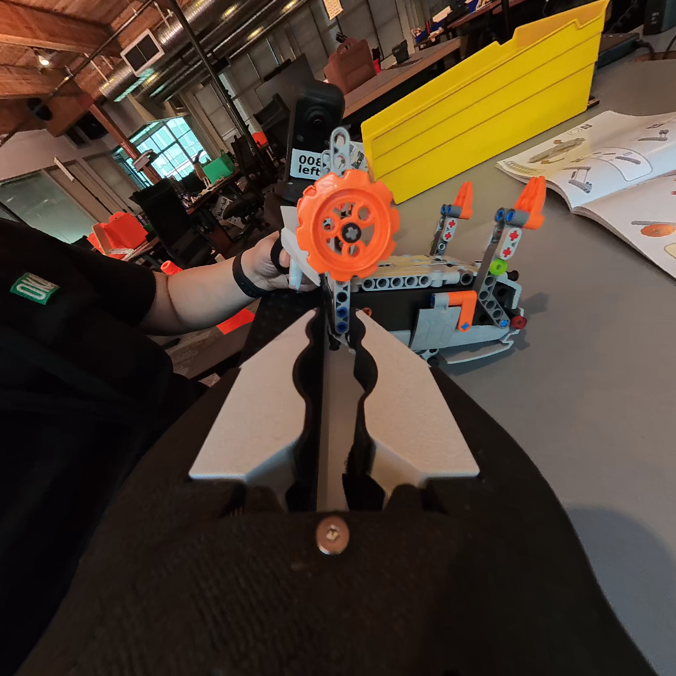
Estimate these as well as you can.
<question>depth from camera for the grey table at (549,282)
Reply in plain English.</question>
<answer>The depth is 21.4 cm.</answer>
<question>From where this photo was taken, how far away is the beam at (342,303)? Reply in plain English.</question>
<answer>Depth: 13.5 cm.</answer>
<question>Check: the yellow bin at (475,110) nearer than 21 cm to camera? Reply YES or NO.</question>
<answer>NO</answer>
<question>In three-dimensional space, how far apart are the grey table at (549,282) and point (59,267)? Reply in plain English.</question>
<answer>It comes to 45.1 cm.</answer>
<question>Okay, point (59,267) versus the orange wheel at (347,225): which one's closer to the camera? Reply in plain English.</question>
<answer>The orange wheel at (347,225).</answer>
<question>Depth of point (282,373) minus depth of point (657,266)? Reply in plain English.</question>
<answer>Around -8.9 cm, I think.</answer>
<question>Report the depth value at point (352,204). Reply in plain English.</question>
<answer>About 10.9 cm.</answer>
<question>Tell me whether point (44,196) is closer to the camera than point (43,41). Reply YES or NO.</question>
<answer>NO</answer>
